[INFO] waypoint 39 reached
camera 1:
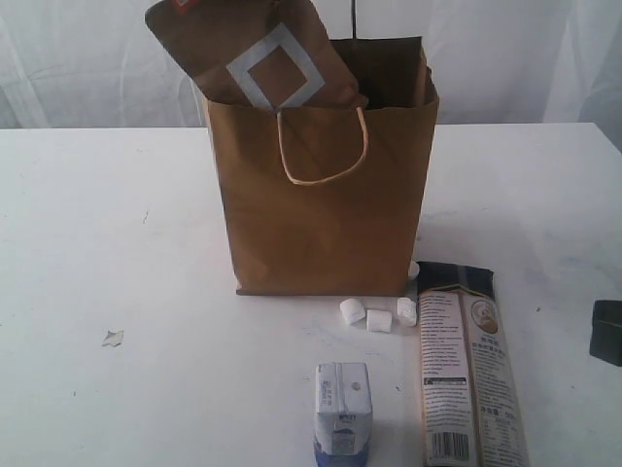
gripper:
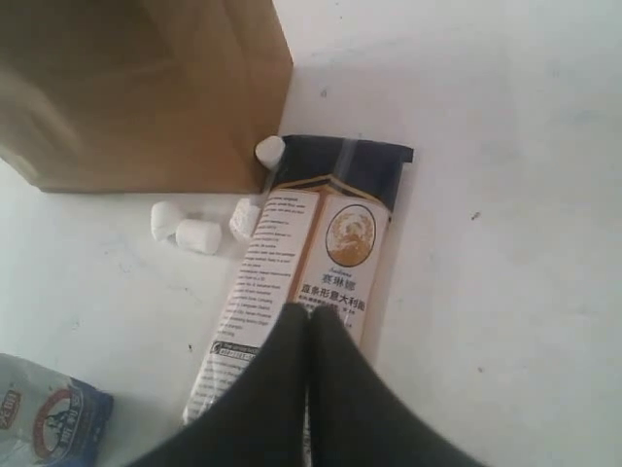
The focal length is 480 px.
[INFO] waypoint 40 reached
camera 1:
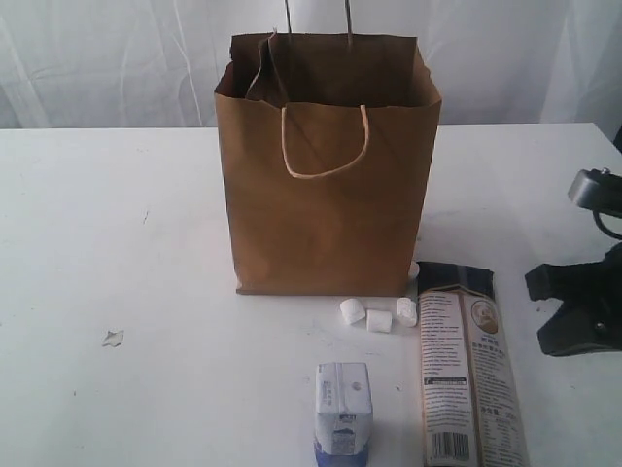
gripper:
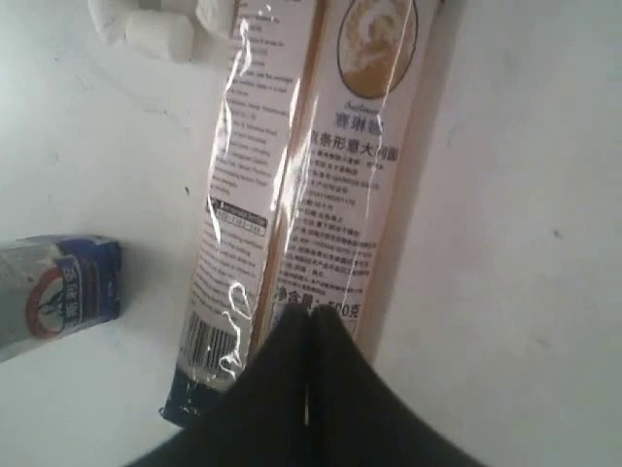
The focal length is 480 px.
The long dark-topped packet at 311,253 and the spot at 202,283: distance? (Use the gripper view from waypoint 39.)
That's roughly 9.1 cm.
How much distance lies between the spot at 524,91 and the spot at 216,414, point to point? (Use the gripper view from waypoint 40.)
They're about 18.0 cm apart.
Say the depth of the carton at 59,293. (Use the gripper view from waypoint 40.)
It's 23.8 cm away.
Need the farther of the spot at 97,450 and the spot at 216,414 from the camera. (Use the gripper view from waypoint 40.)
The farther one is the spot at 97,450.
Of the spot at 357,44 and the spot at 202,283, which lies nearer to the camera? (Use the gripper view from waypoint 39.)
The spot at 202,283 sits closer.
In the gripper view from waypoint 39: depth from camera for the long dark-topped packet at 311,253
Approximately 29.9 cm.
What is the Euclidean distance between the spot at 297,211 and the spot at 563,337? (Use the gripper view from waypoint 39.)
~17.2 cm
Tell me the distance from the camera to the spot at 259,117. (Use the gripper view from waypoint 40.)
Its depth is about 21.4 cm.
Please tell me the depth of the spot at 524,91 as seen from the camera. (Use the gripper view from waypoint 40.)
Roughly 19.7 cm.
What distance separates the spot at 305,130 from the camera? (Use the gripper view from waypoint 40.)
It's roughly 20.2 cm from the lens.
